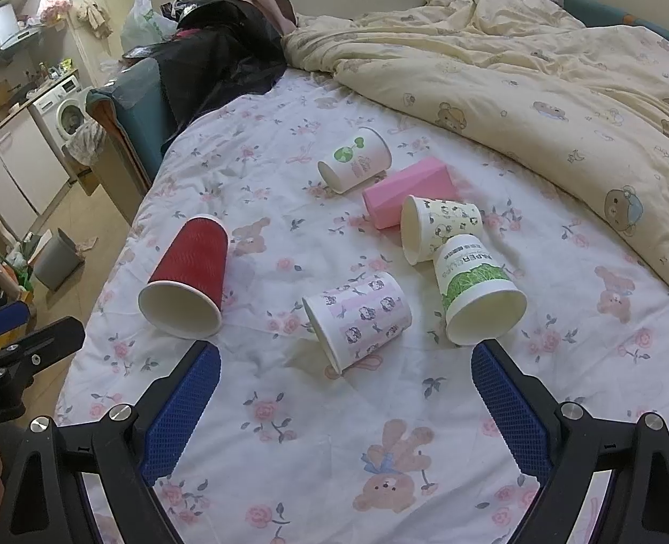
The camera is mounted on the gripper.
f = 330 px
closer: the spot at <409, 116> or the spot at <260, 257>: the spot at <260, 257>
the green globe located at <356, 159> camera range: 39.4 cm
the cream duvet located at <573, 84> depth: 40.0 cm
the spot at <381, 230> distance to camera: 37.3 cm
